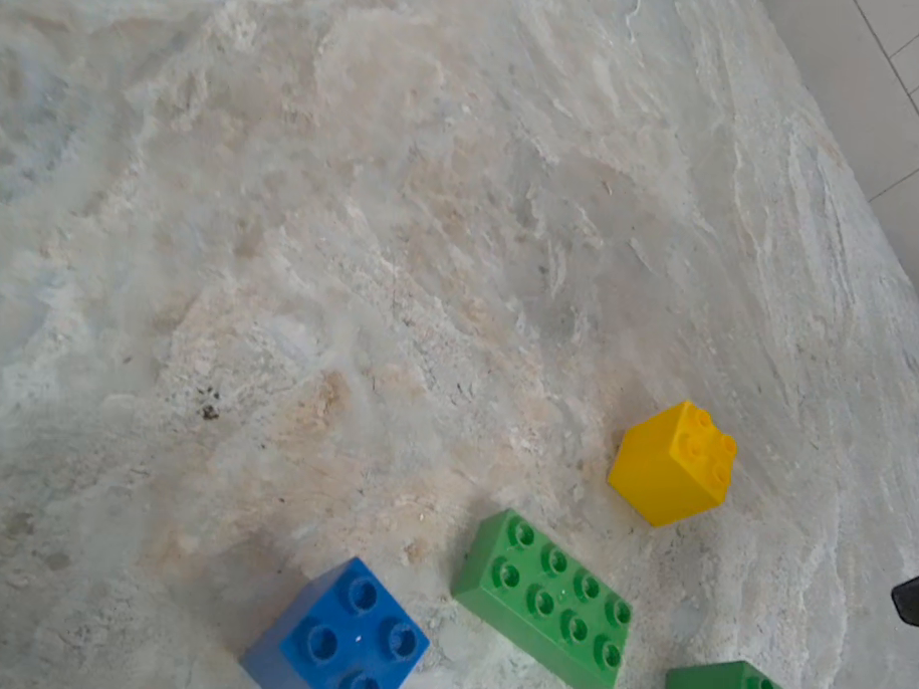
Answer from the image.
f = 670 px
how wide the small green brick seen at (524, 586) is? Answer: It's about 0.034 meters across.
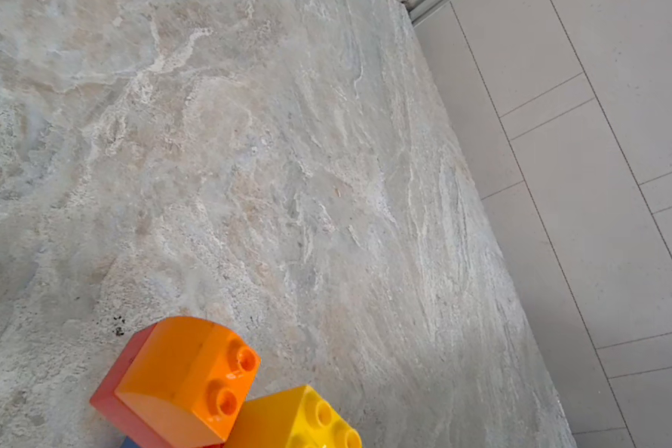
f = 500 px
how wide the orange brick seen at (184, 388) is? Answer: It's about 0.040 meters across.
